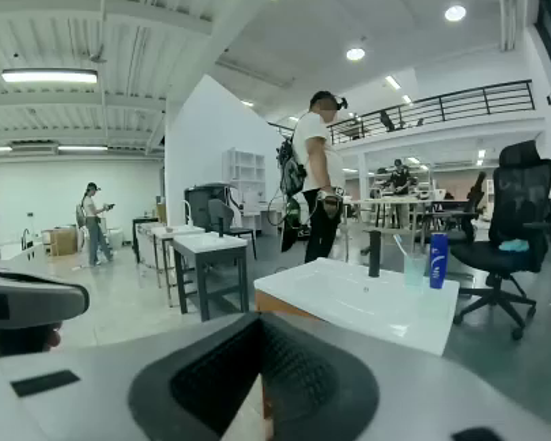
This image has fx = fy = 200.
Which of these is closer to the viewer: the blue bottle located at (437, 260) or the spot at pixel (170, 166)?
the blue bottle located at (437, 260)

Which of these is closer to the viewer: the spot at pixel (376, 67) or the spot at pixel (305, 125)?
the spot at pixel (305, 125)

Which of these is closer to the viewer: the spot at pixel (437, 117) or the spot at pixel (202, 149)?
the spot at pixel (202, 149)

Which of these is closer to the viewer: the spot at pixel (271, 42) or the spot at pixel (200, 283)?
the spot at pixel (200, 283)

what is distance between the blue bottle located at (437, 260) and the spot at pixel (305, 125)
3.7 feet

